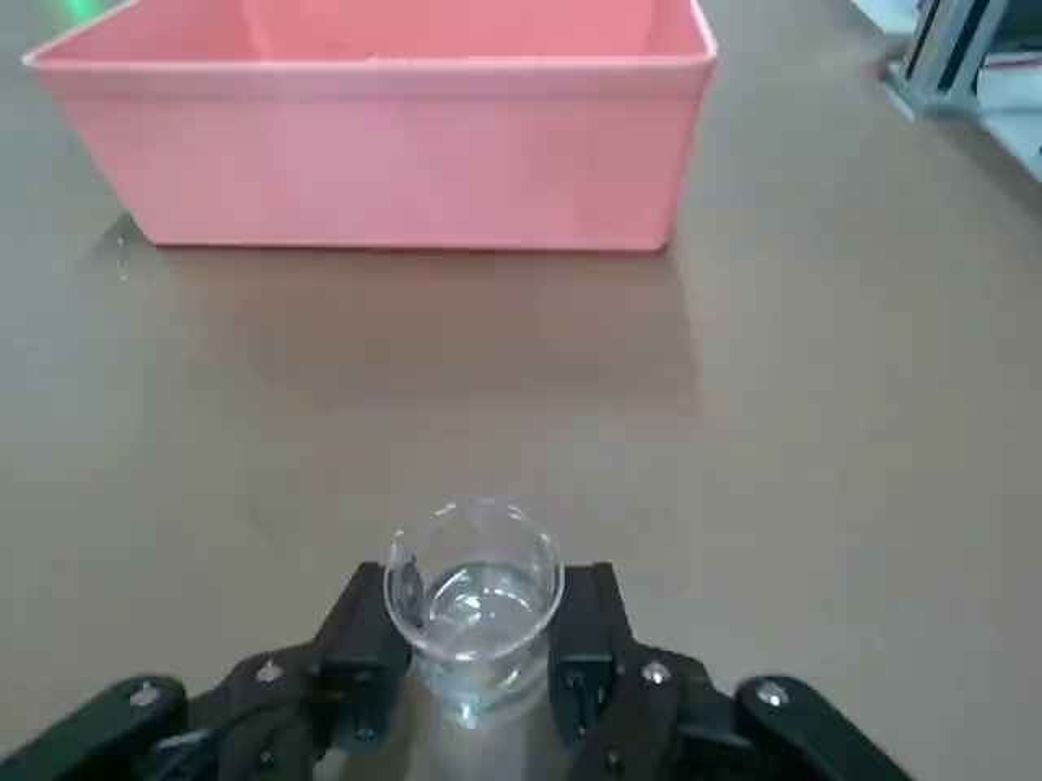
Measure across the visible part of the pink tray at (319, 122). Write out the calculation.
True size ≈ 29.9 cm
Opposite edges: (72, 125), (692, 125)
Size in pixels = 692 − 72 = 620 px
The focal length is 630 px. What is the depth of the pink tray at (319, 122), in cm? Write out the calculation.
Depth = focal length × true size / size in pixels = 630 × 29.9 / 620 = 30.4 cm
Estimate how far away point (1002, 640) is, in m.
0.194
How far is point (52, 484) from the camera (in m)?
0.246
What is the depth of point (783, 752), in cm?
8.6
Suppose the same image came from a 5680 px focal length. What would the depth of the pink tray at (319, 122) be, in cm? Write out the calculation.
Depth = focal length × true size / size in pixels = 5680 × 29.9 / 620 = 273.9 cm
